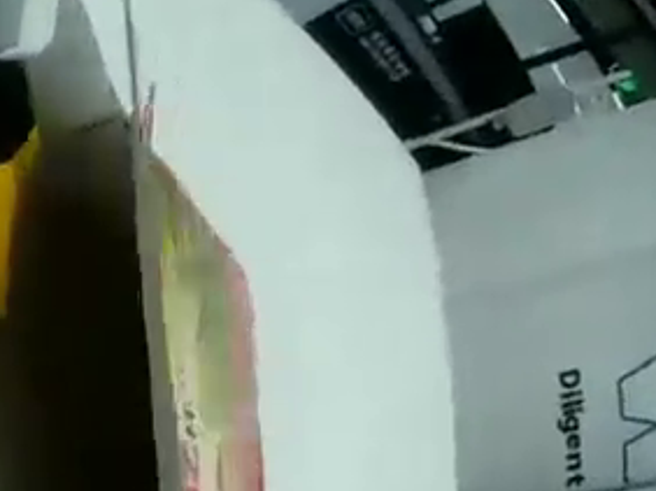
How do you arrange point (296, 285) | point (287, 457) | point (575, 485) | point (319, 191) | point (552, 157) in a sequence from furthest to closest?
point (552, 157), point (575, 485), point (319, 191), point (296, 285), point (287, 457)

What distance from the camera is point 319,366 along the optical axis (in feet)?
1.268

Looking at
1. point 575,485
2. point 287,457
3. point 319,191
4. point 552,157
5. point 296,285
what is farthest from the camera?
point 552,157

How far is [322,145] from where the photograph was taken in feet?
1.742

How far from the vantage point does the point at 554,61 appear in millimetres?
3099

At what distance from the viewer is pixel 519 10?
3.473m

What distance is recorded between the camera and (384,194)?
26.54 inches

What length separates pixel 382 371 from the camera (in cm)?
49.8

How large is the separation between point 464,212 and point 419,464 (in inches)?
80.98

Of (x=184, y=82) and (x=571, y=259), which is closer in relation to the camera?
(x=184, y=82)

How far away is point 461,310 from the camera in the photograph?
2.499m

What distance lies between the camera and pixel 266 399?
312mm

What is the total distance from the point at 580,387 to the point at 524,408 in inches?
11.83

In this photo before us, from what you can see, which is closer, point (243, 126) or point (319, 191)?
point (243, 126)

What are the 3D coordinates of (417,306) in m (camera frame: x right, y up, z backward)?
(0.124, -0.078, -0.664)

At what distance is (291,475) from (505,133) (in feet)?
7.555

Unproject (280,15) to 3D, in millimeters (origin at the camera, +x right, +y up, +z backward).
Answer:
(-41, 294, -581)

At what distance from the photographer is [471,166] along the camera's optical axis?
2.519m

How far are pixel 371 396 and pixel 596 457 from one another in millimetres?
2031

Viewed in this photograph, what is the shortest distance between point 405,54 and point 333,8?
0.400 metres

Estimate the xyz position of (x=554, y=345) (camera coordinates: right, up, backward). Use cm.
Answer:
(113.1, -41.6, -219.8)

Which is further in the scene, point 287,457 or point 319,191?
point 319,191

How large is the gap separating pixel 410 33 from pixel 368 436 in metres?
1.921
